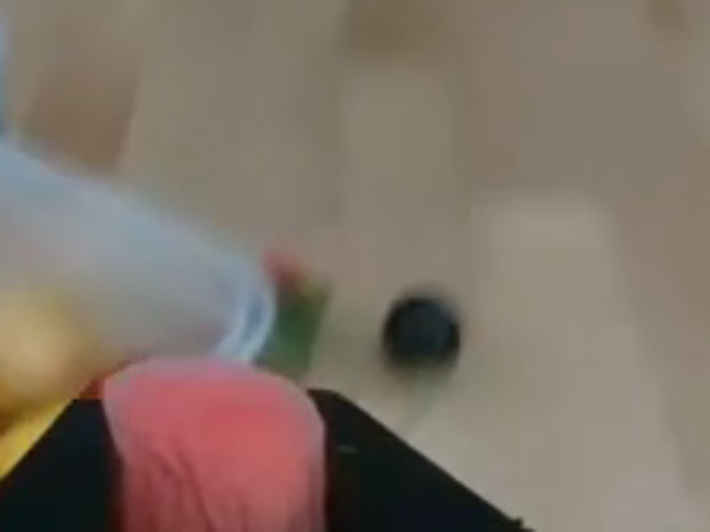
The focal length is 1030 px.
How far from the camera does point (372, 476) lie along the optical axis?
8.6 cm

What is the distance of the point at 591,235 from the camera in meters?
0.406

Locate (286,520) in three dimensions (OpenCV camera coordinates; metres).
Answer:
(-0.006, 0.022, 0.089)

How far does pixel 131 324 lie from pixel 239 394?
23.5 centimetres

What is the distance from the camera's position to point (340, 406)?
4.11 inches

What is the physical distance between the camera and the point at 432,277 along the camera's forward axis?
1.259 feet

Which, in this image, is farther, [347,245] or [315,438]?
[347,245]

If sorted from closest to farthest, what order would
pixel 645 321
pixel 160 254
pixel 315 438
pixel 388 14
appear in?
pixel 315 438, pixel 160 254, pixel 645 321, pixel 388 14

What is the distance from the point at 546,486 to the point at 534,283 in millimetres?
86

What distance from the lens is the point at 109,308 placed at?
1.103 ft

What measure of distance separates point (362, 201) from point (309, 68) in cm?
9.5

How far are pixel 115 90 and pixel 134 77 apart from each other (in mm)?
14

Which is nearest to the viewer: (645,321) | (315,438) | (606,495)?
(315,438)

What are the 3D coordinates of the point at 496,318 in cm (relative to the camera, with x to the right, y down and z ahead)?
(4.6, 1.8, 37.1)

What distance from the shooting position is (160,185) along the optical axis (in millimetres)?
408

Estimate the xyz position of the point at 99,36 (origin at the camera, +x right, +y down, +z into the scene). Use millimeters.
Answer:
(-123, -112, 487)

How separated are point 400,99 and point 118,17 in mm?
149

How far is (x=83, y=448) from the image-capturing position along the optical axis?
3.44 inches

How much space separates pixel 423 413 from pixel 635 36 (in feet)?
0.817

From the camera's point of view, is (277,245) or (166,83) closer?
(277,245)

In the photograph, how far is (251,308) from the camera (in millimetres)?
275

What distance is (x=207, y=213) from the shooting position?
1.309ft

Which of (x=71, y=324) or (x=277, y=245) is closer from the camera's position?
(x=71, y=324)
